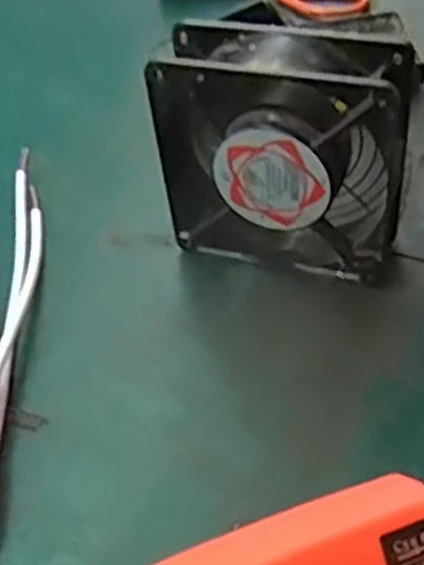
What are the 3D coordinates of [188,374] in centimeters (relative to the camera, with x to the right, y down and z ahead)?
(-1.2, 4.8, 39.7)

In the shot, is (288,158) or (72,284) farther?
(72,284)

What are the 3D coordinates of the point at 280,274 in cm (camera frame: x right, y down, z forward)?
(3.8, -0.4, 43.3)

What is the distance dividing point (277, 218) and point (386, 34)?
25.2 centimetres

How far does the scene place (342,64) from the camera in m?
0.37

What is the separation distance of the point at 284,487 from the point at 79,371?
129 mm

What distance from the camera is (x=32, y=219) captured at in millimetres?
487

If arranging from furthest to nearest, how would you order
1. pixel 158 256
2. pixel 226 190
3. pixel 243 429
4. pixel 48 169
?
1. pixel 48 169
2. pixel 158 256
3. pixel 226 190
4. pixel 243 429

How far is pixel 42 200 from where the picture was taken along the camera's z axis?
501 millimetres

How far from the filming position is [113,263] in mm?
456

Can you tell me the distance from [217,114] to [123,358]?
13.3 centimetres

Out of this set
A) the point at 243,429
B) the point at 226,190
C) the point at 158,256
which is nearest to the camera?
the point at 243,429

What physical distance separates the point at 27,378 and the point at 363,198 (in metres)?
0.21

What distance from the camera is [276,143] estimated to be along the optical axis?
1.237 feet

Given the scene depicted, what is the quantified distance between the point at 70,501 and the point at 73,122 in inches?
11.70

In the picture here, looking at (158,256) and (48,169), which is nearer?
(158,256)

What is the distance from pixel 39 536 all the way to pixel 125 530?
0.129 feet

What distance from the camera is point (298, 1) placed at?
2.096ft

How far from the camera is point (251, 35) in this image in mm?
382

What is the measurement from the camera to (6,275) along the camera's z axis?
17.58 inches

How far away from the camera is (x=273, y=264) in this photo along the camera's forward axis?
437 millimetres

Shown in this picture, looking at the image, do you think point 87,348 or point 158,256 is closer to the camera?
point 87,348

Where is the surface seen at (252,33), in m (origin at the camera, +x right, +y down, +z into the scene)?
(0.019, -0.118, 0.383)
